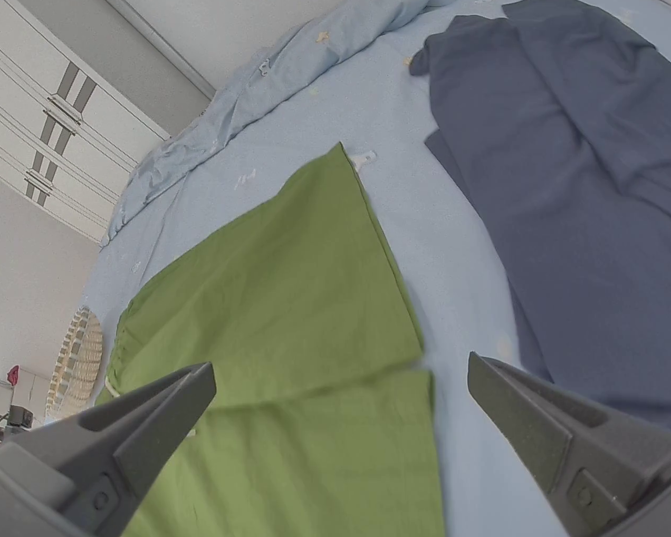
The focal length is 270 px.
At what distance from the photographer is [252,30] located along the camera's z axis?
110.2cm

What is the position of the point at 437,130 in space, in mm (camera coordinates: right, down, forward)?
(104, -137, 243)

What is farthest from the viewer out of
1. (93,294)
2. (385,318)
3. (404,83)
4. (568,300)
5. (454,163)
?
(93,294)

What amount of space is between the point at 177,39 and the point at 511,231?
186.4 cm

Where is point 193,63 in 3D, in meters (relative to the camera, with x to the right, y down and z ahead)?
(-0.856, -1.190, 1.225)

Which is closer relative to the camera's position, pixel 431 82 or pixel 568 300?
pixel 568 300

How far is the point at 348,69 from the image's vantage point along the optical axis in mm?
429

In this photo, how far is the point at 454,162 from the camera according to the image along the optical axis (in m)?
0.22

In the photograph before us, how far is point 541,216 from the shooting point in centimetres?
15.4

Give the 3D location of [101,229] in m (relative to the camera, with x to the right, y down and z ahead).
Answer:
(-1.875, -0.254, 1.747)

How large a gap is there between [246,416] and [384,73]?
0.47m

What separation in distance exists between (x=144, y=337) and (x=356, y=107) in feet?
1.54

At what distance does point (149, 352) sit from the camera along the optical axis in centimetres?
28.3

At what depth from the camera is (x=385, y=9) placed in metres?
0.38

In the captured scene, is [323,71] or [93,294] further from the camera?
[93,294]

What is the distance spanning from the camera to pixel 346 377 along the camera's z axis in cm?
17.7

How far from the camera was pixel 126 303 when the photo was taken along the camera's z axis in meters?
0.52

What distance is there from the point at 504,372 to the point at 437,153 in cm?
21.6

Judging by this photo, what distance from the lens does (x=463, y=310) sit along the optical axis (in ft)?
0.56

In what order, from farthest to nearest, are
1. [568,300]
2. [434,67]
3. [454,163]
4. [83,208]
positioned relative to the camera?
[83,208] > [434,67] > [454,163] > [568,300]

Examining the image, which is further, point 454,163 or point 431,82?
point 431,82

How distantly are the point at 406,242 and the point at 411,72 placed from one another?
0.26 m
